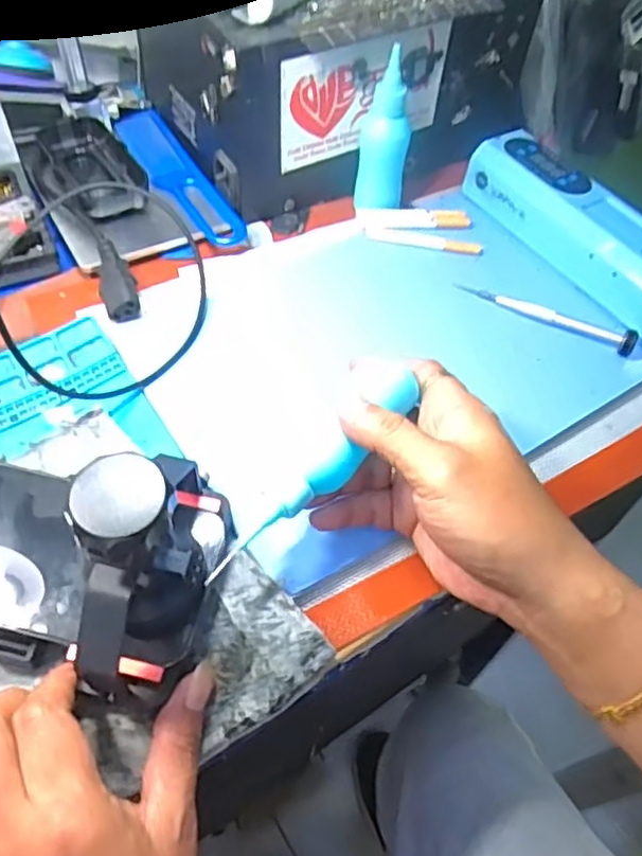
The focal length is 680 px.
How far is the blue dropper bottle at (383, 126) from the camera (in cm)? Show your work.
Endpoints: (394, 43), (378, 209)
Actual size ≈ 11.8 cm
Size in the image = √((394 - 378)² + (209 - 43)²) = 167 px
Distance = focal length · actual size / size in the image = 680 · 11.8 / 167 = 48.0 cm
